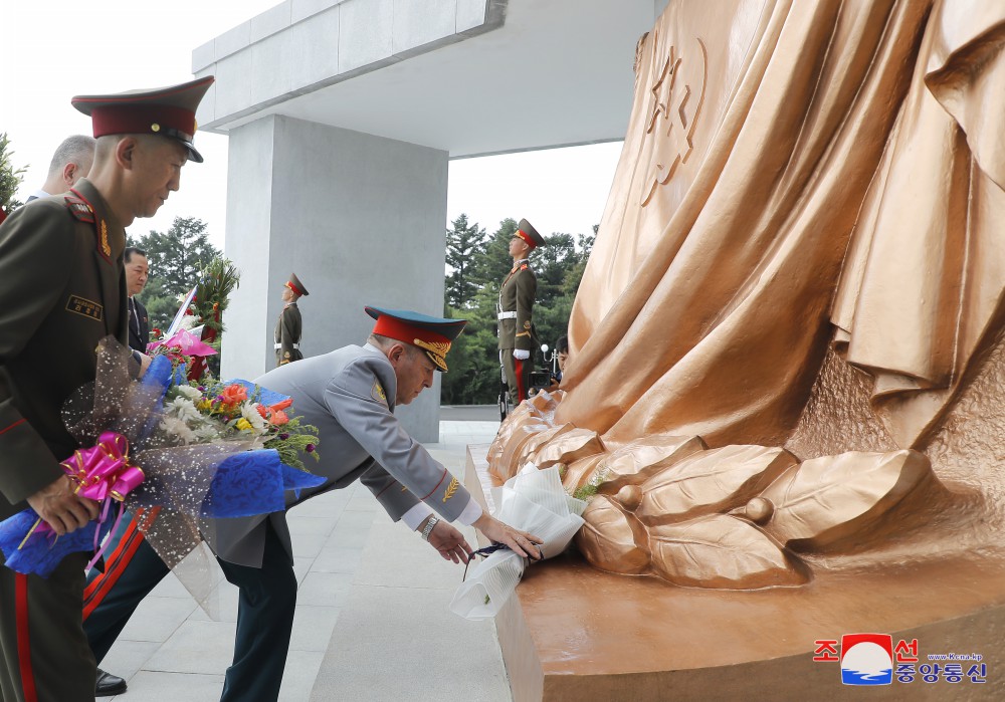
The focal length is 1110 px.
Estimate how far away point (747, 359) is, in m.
3.258
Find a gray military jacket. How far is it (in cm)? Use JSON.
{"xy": [346, 448], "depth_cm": 327.9}
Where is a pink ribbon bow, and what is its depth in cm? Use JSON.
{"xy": [101, 480], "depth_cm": 225.6}
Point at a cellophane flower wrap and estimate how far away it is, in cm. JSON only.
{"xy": [523, 513], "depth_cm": 301.6}
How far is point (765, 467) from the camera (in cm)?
285.6
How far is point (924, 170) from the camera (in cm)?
287.0
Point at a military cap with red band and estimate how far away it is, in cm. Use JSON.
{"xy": [149, 111], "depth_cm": 244.6}
